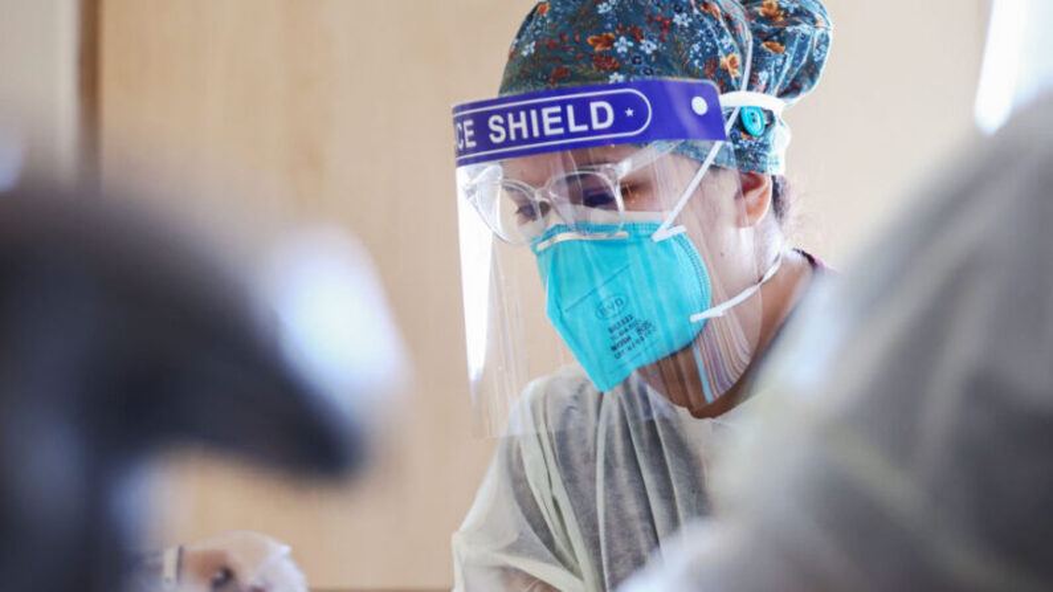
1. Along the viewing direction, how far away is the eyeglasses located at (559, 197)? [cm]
110.9 centimetres
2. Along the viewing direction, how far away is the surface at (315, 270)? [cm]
62.1 centimetres
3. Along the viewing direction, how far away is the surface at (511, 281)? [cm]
114.2 centimetres
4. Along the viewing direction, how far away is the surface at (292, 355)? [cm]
59.9 centimetres
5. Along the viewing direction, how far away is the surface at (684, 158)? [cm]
110.0 centimetres
